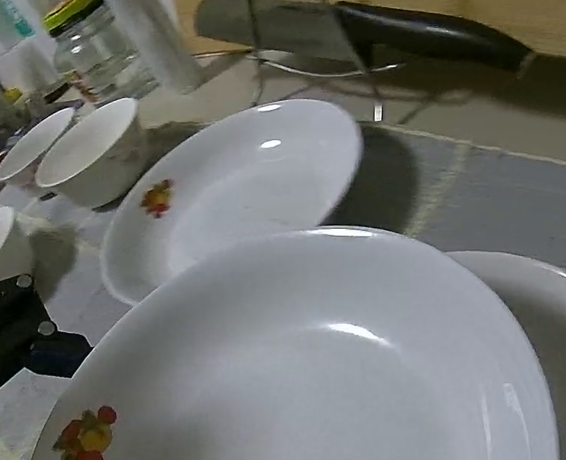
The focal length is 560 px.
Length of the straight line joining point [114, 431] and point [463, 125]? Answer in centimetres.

26.9

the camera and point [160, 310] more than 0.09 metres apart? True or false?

true

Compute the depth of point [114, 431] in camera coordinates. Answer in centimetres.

17.8

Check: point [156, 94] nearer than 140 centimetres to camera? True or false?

true

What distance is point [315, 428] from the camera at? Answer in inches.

6.3

